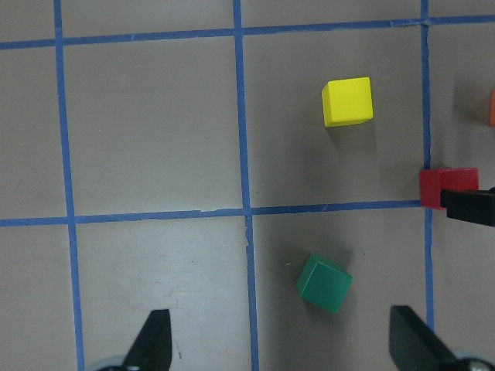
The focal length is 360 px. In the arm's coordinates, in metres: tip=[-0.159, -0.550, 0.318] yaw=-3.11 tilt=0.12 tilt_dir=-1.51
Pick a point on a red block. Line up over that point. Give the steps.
Red block: pixel (456, 179)
Where the gripper would land: (262, 230)
Error right in the image: about 0.233 m
Error up in the image: about 0.063 m
Image right, in the arm's axes = (cos(yaw), sin(yaw)) = (cos(-3.11), sin(-3.11)) = (-1.000, -0.032)
Image up, in the arm's axes = (-sin(yaw), cos(yaw)) = (0.032, -1.000)
Move = error right * image right + error up * image up = 0.233 * (-1.000, -0.032) + 0.063 * (0.032, -1.000) = (-0.231, -0.070) m
New position = tip + move = (-0.159, -0.550) + (-0.231, -0.070) = (-0.390, -0.620) m
Length of the move = sqrt((-0.231)^2 + (-0.070)^2) = 0.241 m
Lined up before the move (within 0.02 m)? 0.241 >= 0.02, so no
